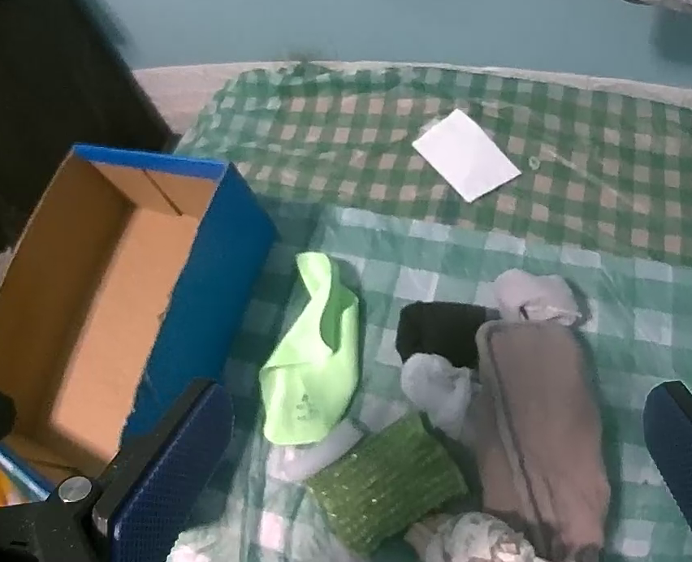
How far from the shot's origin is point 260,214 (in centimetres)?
45.4

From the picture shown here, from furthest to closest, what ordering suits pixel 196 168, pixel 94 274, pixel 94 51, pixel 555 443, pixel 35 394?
pixel 94 51 → pixel 94 274 → pixel 35 394 → pixel 196 168 → pixel 555 443

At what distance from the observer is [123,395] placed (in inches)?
17.92

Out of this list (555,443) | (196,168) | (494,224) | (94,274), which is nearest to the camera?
(555,443)

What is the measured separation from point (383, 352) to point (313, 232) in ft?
0.453

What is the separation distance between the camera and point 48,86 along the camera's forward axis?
36.66 inches

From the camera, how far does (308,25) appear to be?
908 mm

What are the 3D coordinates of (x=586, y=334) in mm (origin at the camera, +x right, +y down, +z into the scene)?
(193, 46, 373)

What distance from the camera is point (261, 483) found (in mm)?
391

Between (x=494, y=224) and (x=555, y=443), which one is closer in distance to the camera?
(x=555, y=443)

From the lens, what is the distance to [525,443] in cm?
30.3

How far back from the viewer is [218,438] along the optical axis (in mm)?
109

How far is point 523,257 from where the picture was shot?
1.362 ft

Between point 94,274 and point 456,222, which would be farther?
point 456,222

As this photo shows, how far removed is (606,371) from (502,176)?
1.740 ft

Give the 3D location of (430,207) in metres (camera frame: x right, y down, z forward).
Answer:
(0.142, -0.125, 0.837)

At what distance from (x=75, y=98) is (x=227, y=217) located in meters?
0.912

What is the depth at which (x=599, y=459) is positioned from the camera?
0.985 feet

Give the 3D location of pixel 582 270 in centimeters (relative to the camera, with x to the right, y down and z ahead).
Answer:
(20.1, -0.8, 39.5)

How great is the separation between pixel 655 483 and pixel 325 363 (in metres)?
0.284

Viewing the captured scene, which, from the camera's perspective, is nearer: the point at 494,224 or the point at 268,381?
the point at 268,381

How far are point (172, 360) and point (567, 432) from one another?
11.34 inches

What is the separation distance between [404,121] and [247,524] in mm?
780
